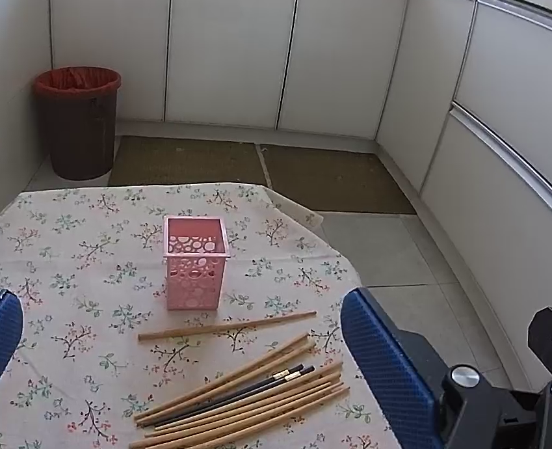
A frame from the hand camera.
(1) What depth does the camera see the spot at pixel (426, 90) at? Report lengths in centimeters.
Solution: 115.5 centimeters.
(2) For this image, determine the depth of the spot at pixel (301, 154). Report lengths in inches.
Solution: 57.8 inches.
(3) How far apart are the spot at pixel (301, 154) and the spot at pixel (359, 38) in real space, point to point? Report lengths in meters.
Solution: 0.472 meters.
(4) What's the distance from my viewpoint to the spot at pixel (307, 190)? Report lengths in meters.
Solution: 1.285 meters.
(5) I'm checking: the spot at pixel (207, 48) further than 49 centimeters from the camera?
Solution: Yes.
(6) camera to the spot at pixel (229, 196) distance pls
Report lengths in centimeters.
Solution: 70.1 centimeters.
